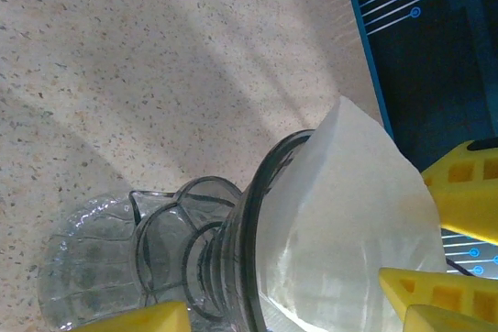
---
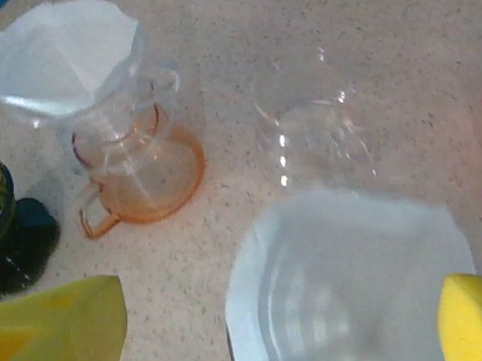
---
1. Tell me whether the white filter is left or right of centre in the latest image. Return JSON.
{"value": "left"}
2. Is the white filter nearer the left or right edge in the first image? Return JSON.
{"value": "right"}
